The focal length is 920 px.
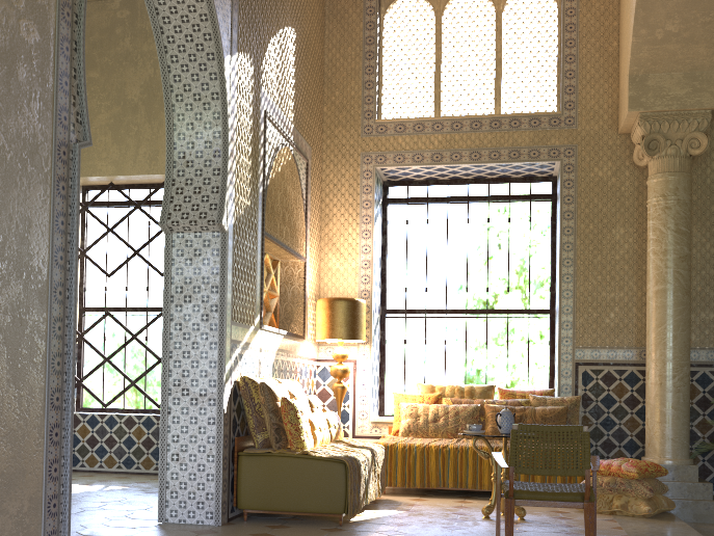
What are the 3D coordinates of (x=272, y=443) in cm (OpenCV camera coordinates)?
(-92, 192, 993)

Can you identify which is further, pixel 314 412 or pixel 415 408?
pixel 415 408

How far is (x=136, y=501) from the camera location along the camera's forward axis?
1124 cm

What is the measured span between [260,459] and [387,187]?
22.9ft

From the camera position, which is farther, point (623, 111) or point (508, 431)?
point (623, 111)

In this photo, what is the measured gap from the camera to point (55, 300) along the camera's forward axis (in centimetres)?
601

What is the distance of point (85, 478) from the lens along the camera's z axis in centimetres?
1386

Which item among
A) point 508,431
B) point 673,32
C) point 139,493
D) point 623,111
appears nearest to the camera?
point 508,431

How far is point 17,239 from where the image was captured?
5.57 metres

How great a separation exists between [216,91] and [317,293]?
5.26 metres

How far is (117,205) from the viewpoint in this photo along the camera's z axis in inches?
631

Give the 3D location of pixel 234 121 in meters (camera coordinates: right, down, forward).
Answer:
(-1.34, -1.59, 10.15)

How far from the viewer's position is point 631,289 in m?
13.9

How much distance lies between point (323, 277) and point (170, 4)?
6.04 metres

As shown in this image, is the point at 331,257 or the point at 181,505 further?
the point at 331,257

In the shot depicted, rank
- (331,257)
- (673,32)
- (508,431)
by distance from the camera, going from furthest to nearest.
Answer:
1. (331,257)
2. (673,32)
3. (508,431)

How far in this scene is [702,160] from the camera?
1397cm

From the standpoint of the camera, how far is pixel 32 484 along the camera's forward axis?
5634 mm

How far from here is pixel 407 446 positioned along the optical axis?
1279cm

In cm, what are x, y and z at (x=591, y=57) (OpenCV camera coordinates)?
(350, -312, 1444)

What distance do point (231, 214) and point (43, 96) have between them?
4108 mm

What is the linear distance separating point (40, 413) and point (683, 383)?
9.55 metres

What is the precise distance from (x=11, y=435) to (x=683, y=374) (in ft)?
32.3
